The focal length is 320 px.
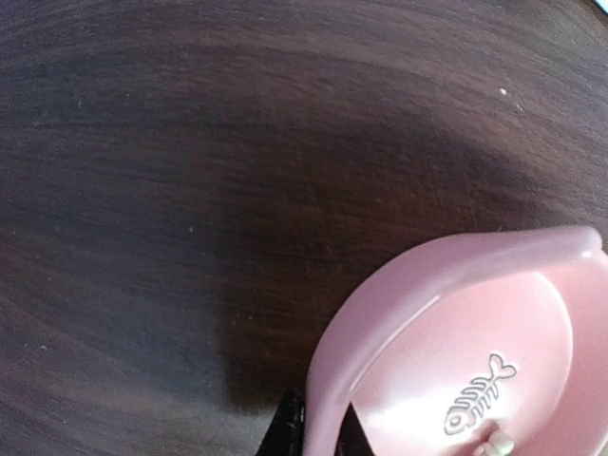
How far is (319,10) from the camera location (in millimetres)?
98

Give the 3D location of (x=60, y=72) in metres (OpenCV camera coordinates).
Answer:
(-0.106, -0.069, 0.093)

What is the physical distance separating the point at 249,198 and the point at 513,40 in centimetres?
13.1

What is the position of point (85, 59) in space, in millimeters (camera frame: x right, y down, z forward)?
(-93, -72, 94)

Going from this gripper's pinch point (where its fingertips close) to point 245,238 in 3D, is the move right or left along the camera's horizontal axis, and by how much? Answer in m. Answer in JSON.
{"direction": "left", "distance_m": 0.023}

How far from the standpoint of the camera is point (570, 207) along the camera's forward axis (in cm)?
10.9

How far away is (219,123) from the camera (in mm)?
99

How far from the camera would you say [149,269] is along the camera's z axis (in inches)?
3.95

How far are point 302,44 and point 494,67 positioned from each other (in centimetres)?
7.8

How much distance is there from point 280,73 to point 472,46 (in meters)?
0.078

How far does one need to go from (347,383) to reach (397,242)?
52mm

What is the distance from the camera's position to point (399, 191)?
10.4cm

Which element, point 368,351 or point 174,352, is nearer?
point 368,351

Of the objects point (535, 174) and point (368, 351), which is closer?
point (368, 351)

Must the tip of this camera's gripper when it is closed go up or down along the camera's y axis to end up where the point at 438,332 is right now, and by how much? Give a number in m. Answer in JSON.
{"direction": "up", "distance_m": 0.020}

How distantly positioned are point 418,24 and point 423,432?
0.512 ft

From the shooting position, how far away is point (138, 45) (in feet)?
0.312

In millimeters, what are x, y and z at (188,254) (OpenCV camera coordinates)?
(-41, 6, 101)

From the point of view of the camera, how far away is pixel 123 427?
0.338 ft

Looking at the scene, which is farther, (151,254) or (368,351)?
(151,254)

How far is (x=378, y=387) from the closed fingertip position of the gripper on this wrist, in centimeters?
2.2

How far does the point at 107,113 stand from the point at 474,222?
141 mm

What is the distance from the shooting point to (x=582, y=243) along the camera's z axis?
7.1 cm

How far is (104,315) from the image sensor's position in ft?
0.328

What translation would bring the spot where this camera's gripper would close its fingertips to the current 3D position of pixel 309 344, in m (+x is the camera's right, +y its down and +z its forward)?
(-0.002, -0.016, 0.012)
